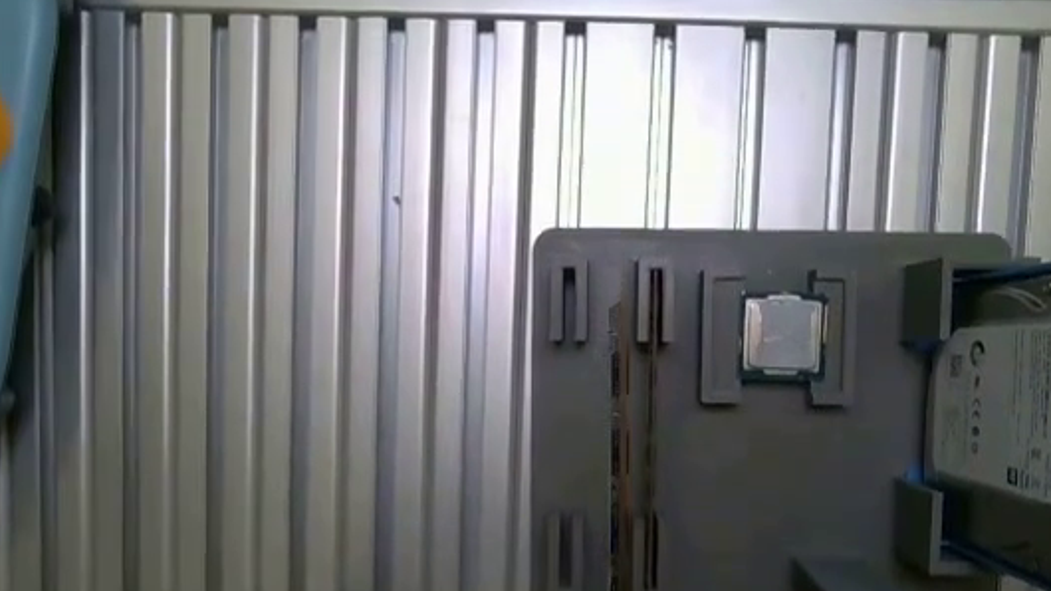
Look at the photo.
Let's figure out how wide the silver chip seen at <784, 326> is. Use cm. About 3.2 centimetres.
